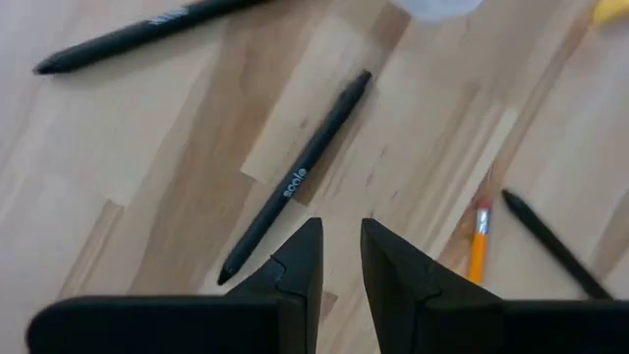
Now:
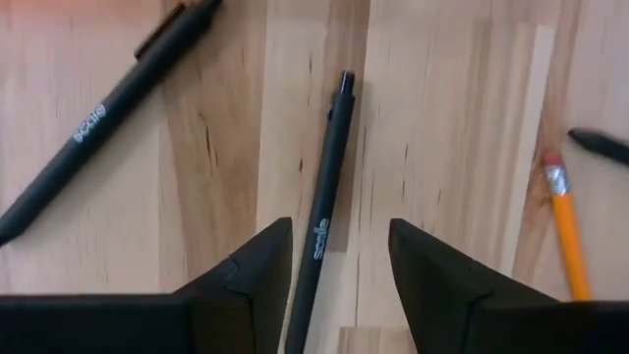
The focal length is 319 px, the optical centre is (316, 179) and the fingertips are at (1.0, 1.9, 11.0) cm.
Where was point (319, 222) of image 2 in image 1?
[298, 170]
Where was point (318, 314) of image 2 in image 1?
[265, 245]
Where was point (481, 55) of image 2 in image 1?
[460, 112]
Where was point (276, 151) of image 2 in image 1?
[290, 105]
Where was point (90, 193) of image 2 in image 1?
[137, 68]
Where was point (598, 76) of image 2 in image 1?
[535, 160]
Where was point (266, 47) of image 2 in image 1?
[317, 29]
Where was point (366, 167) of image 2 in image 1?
[349, 149]
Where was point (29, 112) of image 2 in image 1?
out of view
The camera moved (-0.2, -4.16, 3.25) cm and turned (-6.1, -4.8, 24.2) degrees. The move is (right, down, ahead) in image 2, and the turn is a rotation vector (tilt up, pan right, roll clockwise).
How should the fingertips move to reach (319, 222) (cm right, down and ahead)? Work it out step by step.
In image 1: (298, 170)
Lens distortion: small
Corrected for the turn = (298, 170) rotated by (6.1, 4.8, -24.2) degrees = (315, 139)
Shift in y = 139 - 222 = -83 px
Pixels from centre = 139 - 179 = -40 px
Depth = (focal length · move down - pixels from centre · move ahead) / shift = (319 · (-4.16) - (-40) · 3.25) / (-83) = (-1327.04 - (-130)) / (-83) = -1197.04 / (-83) = 14.4 cm
Right of the camera = (x - centre x) · depth / focal length = (319 - 316) · 14.4 / 319 = 0.1 cm
Down from the camera = (y - centre y) · depth / focal length = (222 - 179) · 14.4 / 319 = 1.9 cm
Offset = (right, down, depth) - fingertips = (0.1, 1.9, 14.4) - (1.0, 1.9, 11.0) = (-0.9, 0.0, 3.4) cm
Between the fingers? no
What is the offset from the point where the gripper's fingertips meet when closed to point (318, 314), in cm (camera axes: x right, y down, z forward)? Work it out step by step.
In image 1: (265, 245)
Lens distortion: small
Corrected for the turn = (265, 245) rotated by (6.1, 4.8, -24.2) degrees = (316, 220)
Shift in y = 220 - 314 = -94 px
Pixels from centre = 220 - 179 = 41 px
Depth = (focal length · move down - pixels from centre · move ahead) / shift = (319 · (-4.16) - 41 · 3.25) / (-94) = (-1327.04 - 133.25) / (-94) = -1460.29 / (-94) = 15.5 cm
Right of the camera = (x - centre x) · depth / focal length = (318 - 316) · 15.5 / 319 = 0.1 cm
Down from the camera = (y - centre y) · depth / focal length = (314 - 179) · 15.5 / 319 = 6.6 cm
Offset = (right, down, depth) - fingertips = (0.1, 6.6, 15.5) - (1.0, 1.9, 11.0) = (-0.9, 4.7, 4.5) cm
Between the fingers? no
